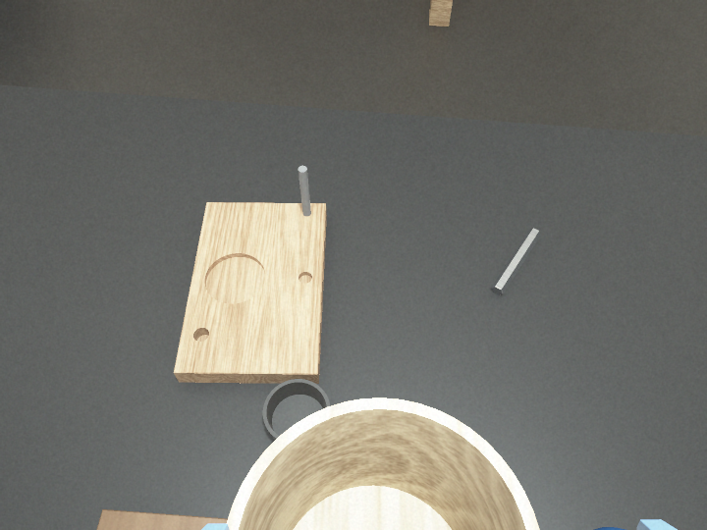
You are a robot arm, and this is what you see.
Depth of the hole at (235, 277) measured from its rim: 4 millimeters
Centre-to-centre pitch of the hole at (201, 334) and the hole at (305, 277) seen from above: 67 millimeters
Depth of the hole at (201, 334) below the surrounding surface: 8 millimeters
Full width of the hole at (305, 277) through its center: 8 millimeters
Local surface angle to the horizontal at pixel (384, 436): 90 degrees
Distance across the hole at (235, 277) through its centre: 35 millimeters
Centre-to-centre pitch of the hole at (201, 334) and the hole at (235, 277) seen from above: 40 millimeters
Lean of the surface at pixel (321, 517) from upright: 90 degrees
